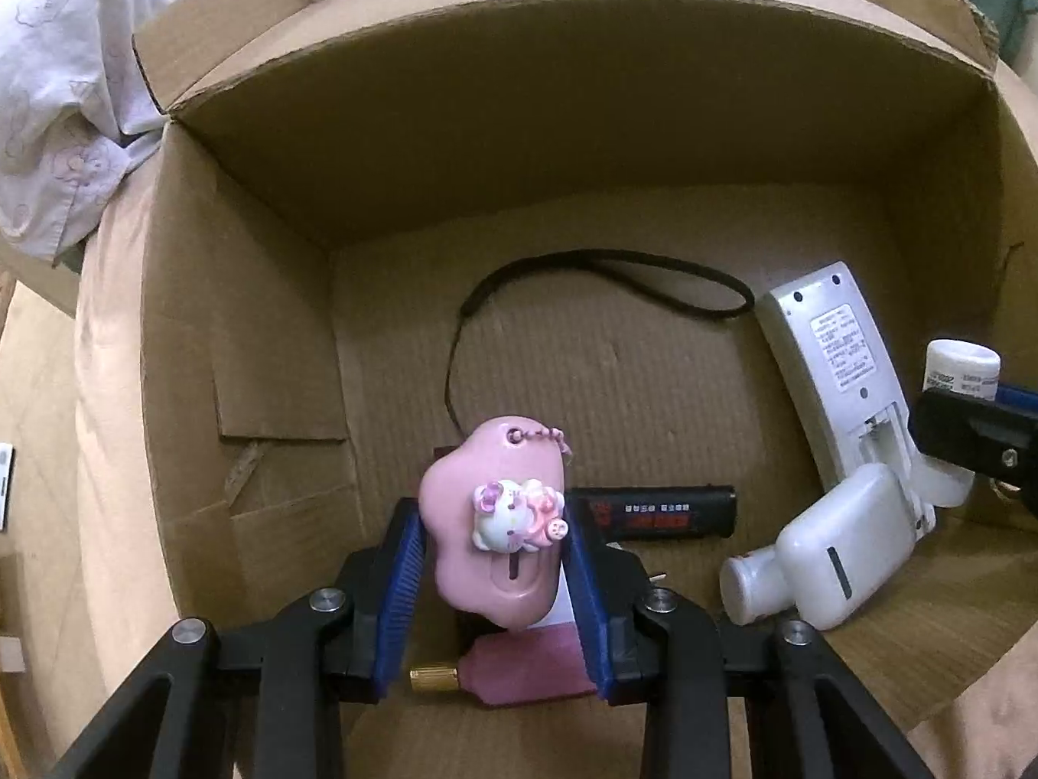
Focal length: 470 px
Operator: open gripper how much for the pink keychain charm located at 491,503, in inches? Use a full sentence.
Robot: To grasp the pink keychain charm located at 491,503, the gripper must open about 1.3 in.
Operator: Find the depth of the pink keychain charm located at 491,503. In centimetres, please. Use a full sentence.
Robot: From where the picture was taken, the pink keychain charm located at 491,503 is about 10.1 cm away.
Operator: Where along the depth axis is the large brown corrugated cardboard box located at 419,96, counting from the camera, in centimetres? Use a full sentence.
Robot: Measured from the camera, the large brown corrugated cardboard box located at 419,96 is 10.3 cm away.
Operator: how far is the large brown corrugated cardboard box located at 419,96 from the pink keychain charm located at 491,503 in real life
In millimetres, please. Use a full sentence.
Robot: The distance of the pink keychain charm located at 491,503 from the large brown corrugated cardboard box located at 419,96 is about 102 mm.
